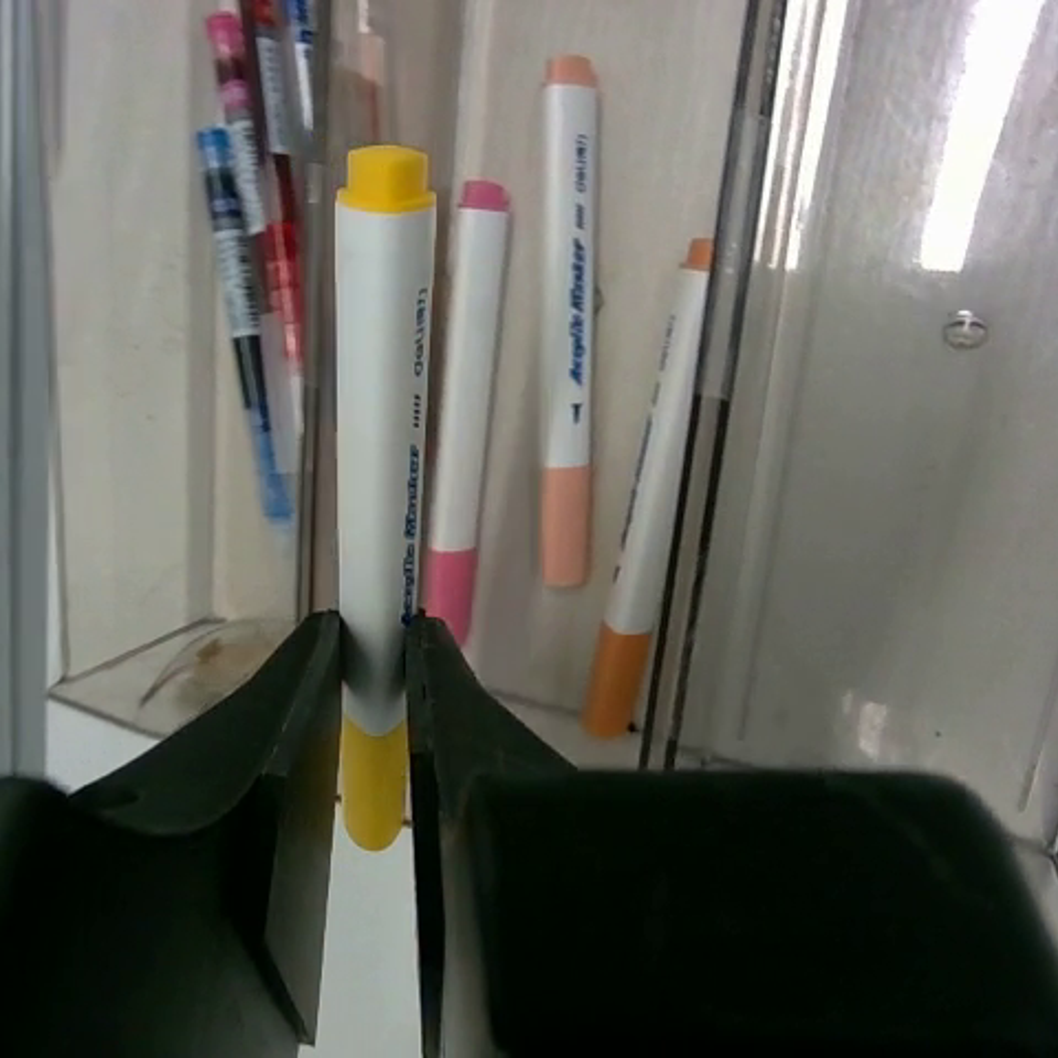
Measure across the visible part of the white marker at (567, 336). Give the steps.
Physical span ≈ 12.5 cm
Edges: (563, 585), (572, 56)
Apparent span = √((572 - 563)² + (585 - 56)²) = 529 px
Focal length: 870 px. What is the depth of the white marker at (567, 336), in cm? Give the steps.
Distance = focal length × physical span / apparent span = 870 × 12.5 / 529 = 20.6 cm
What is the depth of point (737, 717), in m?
0.215
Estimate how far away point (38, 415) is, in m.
0.333
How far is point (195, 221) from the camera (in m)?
0.257
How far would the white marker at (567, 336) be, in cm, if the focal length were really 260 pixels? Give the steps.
Distance = focal length × physical span / apparent span = 260 × 12.5 / 529 = 6.1 cm
